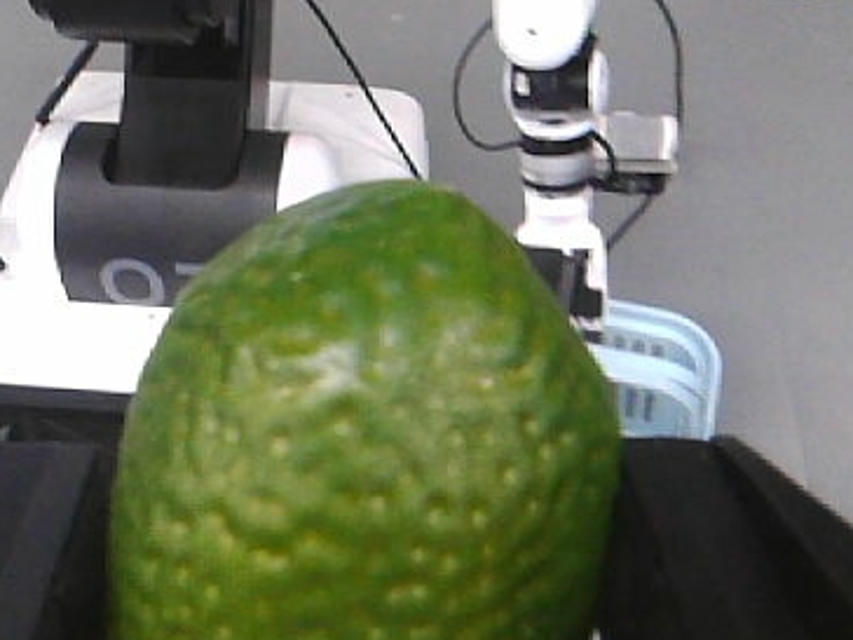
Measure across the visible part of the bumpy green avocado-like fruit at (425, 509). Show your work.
Actual size ≈ 4.8 cm
Edges: (115, 489), (609, 521)
Apparent size = √((609 - 115)² + (521 - 489)²) = 495 px
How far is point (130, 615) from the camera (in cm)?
10.9
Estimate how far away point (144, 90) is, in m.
1.10
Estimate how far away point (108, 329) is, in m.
1.10
